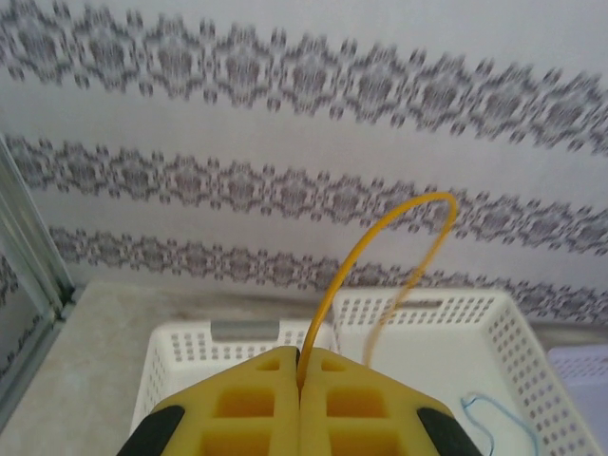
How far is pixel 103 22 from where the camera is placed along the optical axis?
0.310 metres

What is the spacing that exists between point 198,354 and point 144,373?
83 mm

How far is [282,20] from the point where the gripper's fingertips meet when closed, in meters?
0.294

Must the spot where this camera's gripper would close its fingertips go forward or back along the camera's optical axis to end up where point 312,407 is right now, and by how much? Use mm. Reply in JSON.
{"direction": "back", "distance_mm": 29}

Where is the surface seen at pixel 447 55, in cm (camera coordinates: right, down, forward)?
(12.7, -14.9, 31.4)

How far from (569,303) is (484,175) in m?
0.287

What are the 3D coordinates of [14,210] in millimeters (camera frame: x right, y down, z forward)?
(-338, -25, 441)

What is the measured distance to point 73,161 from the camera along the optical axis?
408 millimetres

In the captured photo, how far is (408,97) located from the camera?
13.42 inches

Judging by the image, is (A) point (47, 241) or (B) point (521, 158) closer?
(B) point (521, 158)

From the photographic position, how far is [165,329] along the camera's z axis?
419 mm

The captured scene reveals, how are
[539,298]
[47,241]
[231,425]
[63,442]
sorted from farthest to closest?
[539,298] → [47,241] → [63,442] → [231,425]

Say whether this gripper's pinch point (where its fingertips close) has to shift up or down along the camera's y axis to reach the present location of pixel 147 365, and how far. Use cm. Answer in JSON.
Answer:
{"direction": "down", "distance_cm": 10.6}

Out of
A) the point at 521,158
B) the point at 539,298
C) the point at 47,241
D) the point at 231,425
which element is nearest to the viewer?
the point at 231,425

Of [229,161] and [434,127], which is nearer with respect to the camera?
[434,127]

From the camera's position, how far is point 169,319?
20.48 inches

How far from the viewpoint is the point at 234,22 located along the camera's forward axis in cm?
30.5

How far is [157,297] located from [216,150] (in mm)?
266

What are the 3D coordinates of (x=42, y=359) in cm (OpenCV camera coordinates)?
(-32.6, 16.4, 47.2)

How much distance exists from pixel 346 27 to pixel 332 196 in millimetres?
175

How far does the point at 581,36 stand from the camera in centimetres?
29.8

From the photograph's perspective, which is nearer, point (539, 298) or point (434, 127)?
point (434, 127)

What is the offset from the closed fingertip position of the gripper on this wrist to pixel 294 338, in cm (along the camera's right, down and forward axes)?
(-0.5, 9.5, 35.7)

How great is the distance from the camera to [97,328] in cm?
50.0

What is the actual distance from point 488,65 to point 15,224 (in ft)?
1.778

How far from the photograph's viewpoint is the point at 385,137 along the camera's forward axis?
1.213ft

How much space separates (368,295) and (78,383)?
0.372 m
